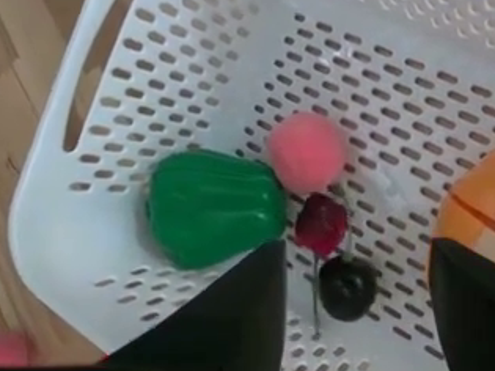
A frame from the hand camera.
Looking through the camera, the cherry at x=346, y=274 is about 0.20 m away.
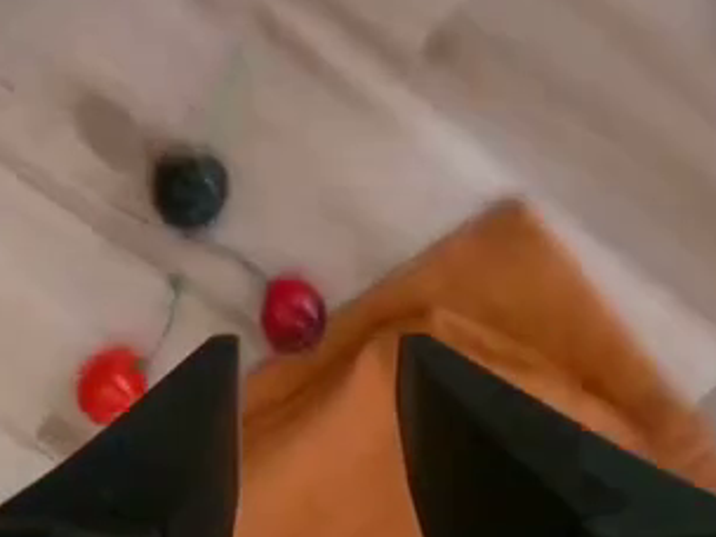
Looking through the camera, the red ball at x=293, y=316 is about 0.23 m away.
